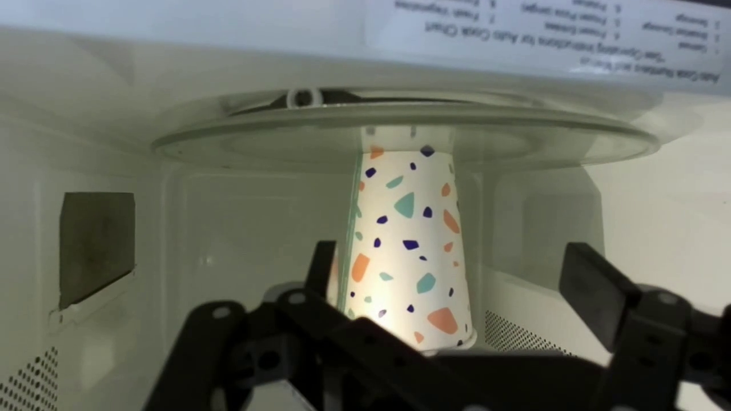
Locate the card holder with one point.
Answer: I can't find the card holder in this picture.
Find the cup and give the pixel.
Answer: 408,240
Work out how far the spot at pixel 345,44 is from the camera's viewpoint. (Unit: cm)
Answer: 11.0 centimeters.
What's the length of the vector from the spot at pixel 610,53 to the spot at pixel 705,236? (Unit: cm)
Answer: 16.4 centimeters.
